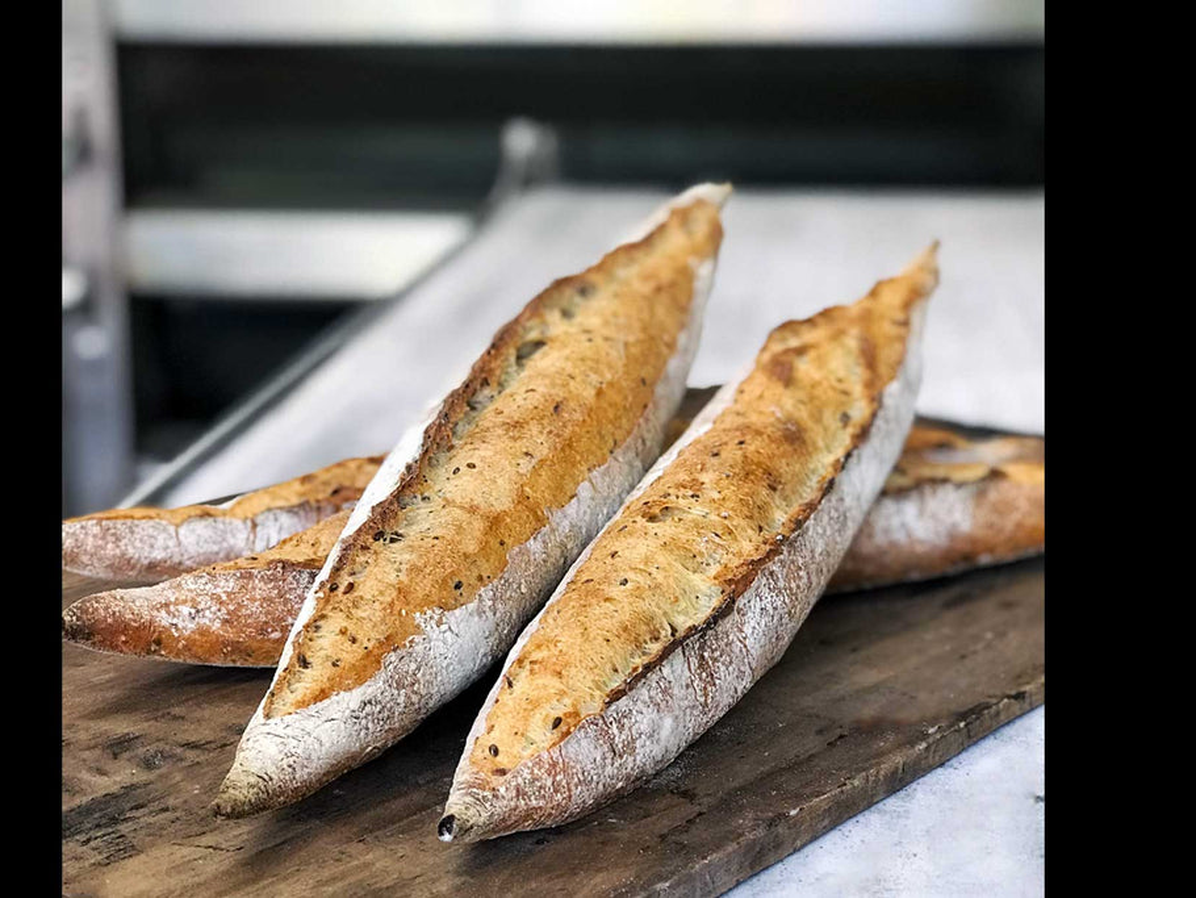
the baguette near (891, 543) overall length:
41.0 centimetres.
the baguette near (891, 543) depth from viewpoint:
90.7 centimetres.
